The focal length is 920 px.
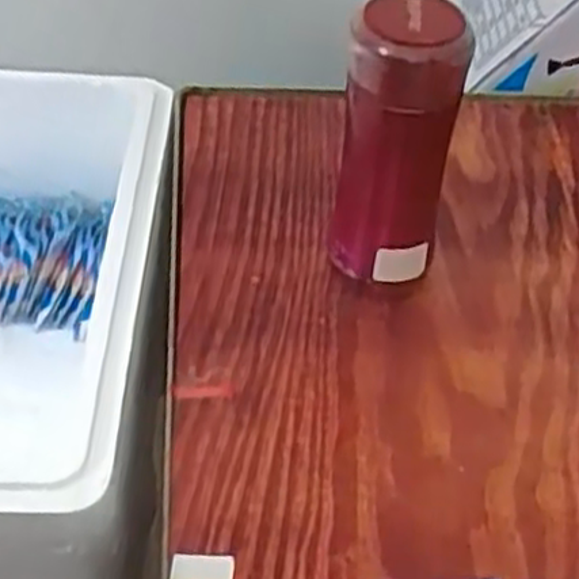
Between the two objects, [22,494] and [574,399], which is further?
[574,399]

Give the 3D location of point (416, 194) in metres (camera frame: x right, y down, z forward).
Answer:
(0.076, -0.056, 0.556)

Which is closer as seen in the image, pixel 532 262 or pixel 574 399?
pixel 574 399

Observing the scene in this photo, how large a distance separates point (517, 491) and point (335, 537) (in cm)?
11.0

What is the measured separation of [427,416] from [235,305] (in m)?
0.149

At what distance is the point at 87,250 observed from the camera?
79.5 centimetres

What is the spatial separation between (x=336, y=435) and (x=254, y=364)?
0.243 ft

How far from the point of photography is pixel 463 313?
619 mm

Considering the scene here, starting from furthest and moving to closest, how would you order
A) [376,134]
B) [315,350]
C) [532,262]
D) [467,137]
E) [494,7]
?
[494,7] > [467,137] > [532,262] > [315,350] > [376,134]

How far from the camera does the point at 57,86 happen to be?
0.766 m

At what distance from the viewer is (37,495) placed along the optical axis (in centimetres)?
48.1

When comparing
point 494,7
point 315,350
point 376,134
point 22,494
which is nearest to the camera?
point 22,494

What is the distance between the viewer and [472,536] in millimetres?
487

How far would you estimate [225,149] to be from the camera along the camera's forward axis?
73.6 centimetres

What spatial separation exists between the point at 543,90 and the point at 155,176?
34.5 cm

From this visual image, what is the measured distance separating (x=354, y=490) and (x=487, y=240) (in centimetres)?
24.4

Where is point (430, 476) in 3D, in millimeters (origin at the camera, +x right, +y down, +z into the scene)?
(81, 108, 522)

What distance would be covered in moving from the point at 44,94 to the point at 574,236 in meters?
0.426

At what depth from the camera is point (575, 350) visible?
0.597m

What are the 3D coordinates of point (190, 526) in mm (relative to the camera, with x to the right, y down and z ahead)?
(-53, 127, 488)

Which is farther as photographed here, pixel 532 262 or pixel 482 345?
pixel 532 262

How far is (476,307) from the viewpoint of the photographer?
62.2cm

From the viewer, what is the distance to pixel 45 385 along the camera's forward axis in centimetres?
83.0
